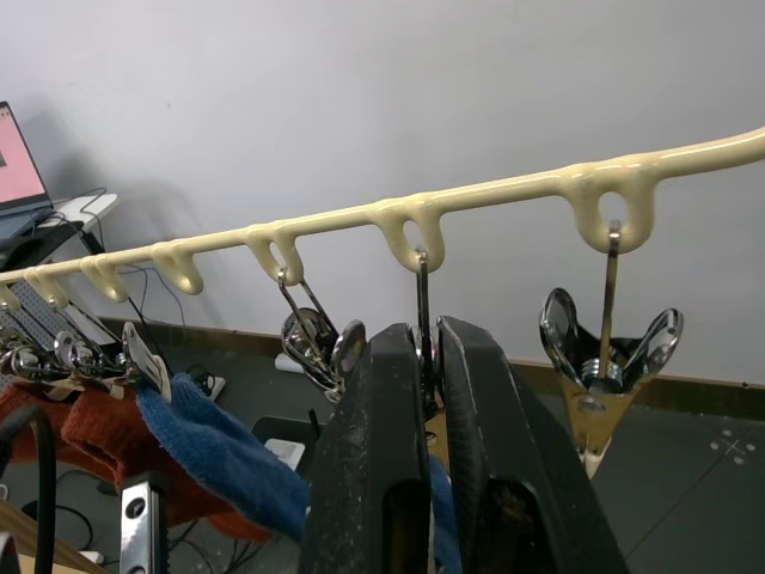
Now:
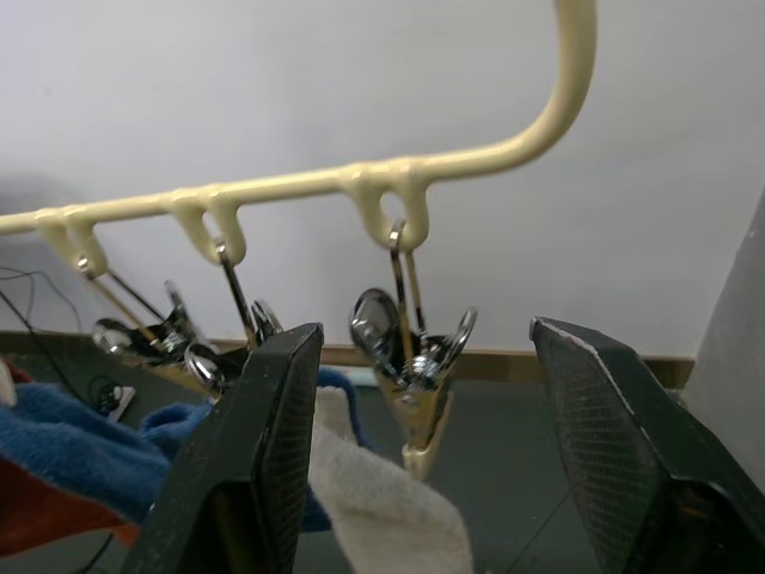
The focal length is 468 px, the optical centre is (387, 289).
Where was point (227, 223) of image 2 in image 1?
moved
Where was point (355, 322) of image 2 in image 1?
moved
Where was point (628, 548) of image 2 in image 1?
on the gripper
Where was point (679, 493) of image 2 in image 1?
on the gripper
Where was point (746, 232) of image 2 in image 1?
out of view
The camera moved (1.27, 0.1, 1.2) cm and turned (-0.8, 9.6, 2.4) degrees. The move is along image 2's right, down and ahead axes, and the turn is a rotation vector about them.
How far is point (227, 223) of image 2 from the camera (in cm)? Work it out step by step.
In image 1: it moved, so can't triangulate
Estimated depth ≈ 19.9 cm
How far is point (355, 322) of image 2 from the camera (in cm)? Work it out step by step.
In image 1: it moved, so can't triangulate
Estimated depth ≈ 22.8 cm
